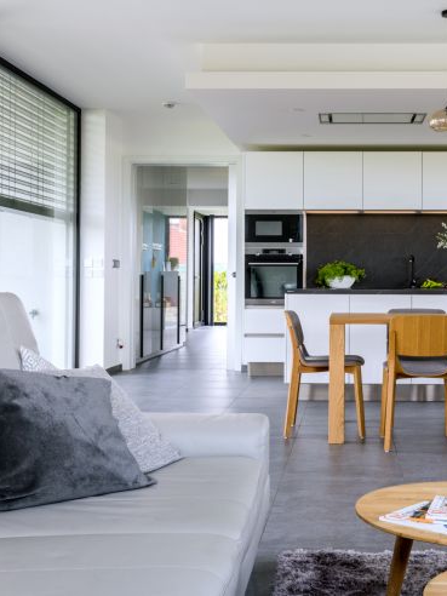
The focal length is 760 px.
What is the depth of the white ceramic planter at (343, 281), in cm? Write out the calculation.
Opposite edges: (327, 281), (356, 280)
Physical span ≈ 31.3 cm
Apparent span = sqrt((356 - 327)^2 + (281 - 280)^2) = 29 px
Distance from the camera = focal length * physical span / apparent span = 760 * 31.3 / 29 = 820.3 cm
